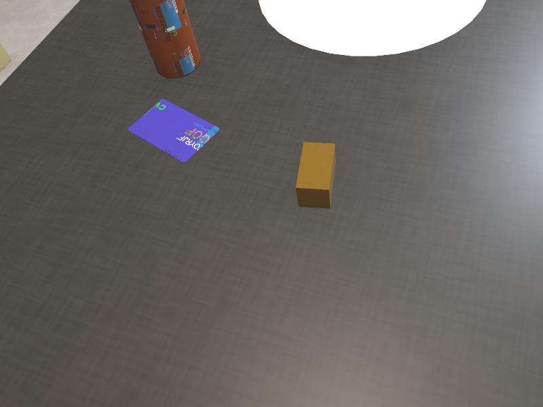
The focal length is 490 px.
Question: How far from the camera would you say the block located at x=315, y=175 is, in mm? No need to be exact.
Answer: 418 mm.

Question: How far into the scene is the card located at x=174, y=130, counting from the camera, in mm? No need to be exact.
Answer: 509 mm.

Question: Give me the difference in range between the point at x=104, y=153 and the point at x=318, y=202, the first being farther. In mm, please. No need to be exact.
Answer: 78 mm.

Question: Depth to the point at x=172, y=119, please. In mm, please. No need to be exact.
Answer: 519 mm.

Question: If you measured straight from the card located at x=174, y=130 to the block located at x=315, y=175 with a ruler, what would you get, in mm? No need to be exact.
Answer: 173 mm.

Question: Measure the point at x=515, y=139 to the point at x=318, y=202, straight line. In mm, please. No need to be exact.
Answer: 192 mm.

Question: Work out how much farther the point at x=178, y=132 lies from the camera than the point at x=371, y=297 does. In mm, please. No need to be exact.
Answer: 127 mm.

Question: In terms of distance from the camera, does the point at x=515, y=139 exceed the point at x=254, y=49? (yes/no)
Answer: No.

